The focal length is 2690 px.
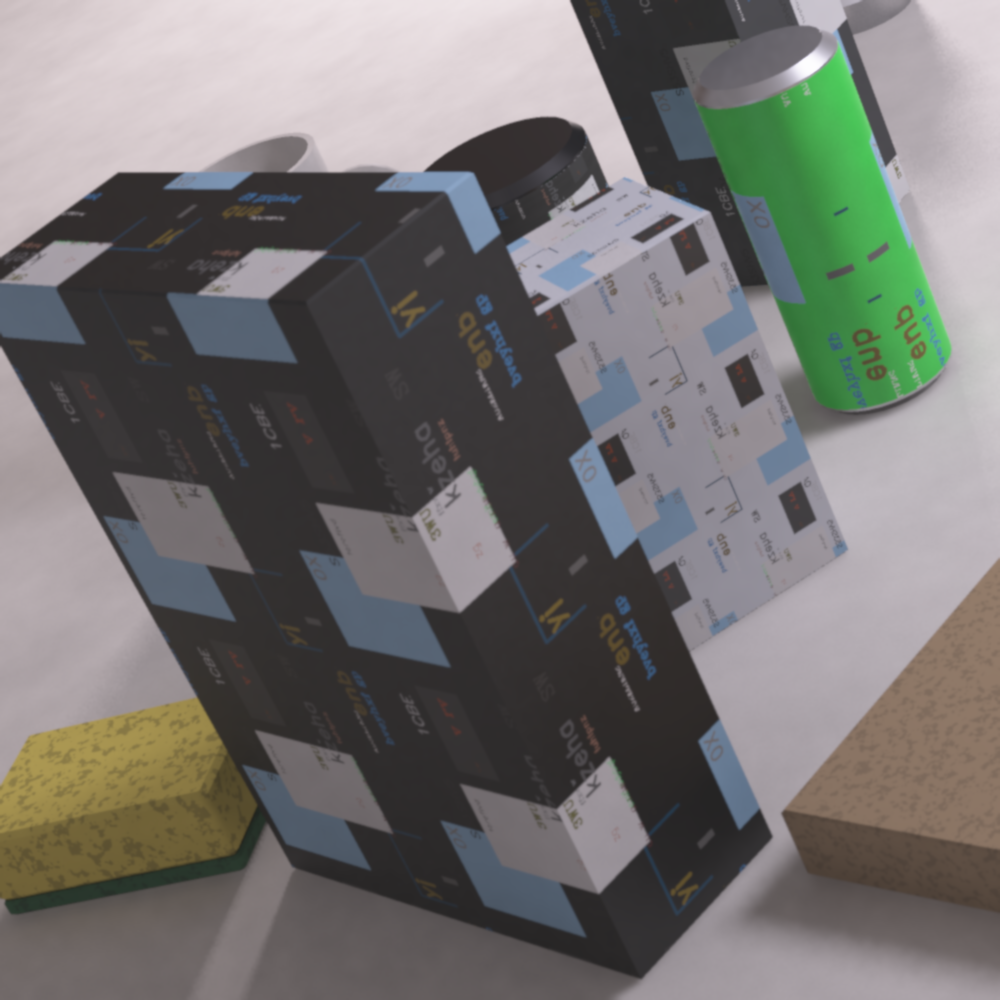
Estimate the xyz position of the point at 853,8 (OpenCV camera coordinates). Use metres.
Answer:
(0.169, -0.235, 1.284)

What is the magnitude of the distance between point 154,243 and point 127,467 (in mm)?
73

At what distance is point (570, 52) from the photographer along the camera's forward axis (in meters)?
1.44

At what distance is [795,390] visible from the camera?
100.8cm

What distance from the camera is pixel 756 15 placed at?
1033 millimetres

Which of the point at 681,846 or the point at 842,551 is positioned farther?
the point at 842,551

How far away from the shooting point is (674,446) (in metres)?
0.86

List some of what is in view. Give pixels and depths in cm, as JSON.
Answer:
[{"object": "sponge", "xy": [122, 809], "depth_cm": 87.7}]

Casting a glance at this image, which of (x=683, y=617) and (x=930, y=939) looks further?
(x=683, y=617)

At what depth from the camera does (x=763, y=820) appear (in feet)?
2.54

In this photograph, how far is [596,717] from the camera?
28.63 inches

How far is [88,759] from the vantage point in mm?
914

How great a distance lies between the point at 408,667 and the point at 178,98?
989 mm

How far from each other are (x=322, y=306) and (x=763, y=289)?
18.36 inches

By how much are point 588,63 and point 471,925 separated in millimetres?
704

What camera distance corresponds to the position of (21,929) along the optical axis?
0.91 metres

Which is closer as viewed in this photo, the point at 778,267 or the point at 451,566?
the point at 451,566

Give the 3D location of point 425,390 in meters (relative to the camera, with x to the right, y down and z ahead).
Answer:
(-0.019, -0.028, 0.677)
